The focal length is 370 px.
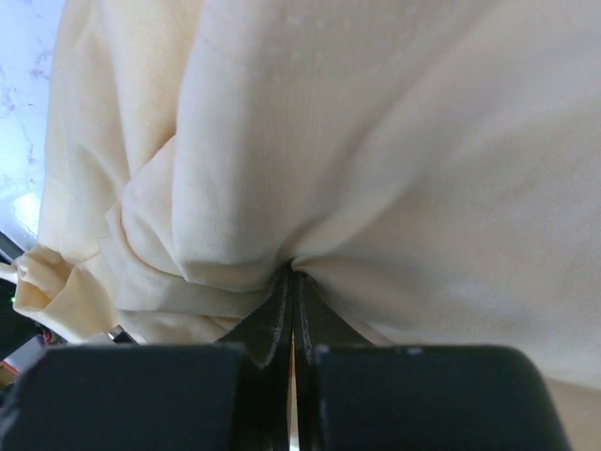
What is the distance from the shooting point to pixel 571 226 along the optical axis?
0.11 m

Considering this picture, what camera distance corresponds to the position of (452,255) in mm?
123

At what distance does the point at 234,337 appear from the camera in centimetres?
8.3

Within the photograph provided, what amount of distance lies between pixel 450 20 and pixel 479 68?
0.048ft

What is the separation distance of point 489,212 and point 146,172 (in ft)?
0.43

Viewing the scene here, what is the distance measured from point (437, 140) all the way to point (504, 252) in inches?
1.70

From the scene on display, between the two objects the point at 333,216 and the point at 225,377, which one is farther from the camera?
the point at 333,216

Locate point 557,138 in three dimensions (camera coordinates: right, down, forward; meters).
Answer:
(0.070, -0.024, 0.098)

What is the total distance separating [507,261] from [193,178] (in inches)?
4.19

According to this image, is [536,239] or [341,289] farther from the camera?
[341,289]

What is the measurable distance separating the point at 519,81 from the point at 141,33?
0.12 m

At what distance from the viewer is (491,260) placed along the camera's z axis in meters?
0.12

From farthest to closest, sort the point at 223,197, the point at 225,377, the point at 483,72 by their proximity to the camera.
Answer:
1. the point at 223,197
2. the point at 483,72
3. the point at 225,377

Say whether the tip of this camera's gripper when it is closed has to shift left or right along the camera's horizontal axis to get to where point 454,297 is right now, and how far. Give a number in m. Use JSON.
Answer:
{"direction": "right", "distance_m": 0.057}

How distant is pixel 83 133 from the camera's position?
6.48 inches

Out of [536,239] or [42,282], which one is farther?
[42,282]

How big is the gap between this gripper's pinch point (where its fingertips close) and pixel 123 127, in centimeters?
9.6

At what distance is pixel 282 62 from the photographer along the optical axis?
0.338 feet

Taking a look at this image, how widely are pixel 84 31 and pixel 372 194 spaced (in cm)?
13.0

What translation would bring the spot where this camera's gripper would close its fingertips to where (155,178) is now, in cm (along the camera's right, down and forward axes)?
(-5.8, -4.1, 0.4)

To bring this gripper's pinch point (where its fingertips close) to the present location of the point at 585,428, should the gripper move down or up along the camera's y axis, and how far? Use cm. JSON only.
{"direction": "down", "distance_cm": 5.2}

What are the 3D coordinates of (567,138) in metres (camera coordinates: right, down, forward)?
(0.072, -0.023, 0.097)

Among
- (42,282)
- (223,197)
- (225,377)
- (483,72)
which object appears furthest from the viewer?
(42,282)

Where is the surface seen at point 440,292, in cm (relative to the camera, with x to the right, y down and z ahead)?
(5.1, 2.4, 13.0)

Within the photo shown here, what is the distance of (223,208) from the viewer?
0.404 feet

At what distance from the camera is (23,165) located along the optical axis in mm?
228

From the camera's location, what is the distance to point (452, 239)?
12.0 cm
